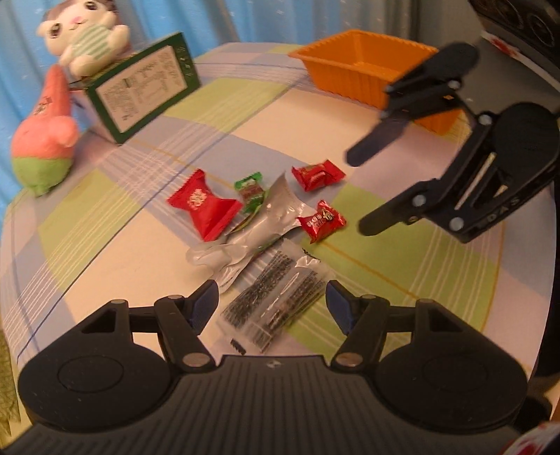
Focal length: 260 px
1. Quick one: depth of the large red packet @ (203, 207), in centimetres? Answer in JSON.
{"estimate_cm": 23}
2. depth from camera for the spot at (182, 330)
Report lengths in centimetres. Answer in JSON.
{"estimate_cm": 7}
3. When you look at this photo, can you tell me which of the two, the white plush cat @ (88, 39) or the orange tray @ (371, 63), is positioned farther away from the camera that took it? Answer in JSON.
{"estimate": "orange tray"}
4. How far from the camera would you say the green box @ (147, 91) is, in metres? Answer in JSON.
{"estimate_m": 0.37}
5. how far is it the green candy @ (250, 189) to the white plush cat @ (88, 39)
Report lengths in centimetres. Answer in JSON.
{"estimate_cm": 39}
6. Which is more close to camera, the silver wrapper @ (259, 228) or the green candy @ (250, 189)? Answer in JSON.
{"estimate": "silver wrapper"}
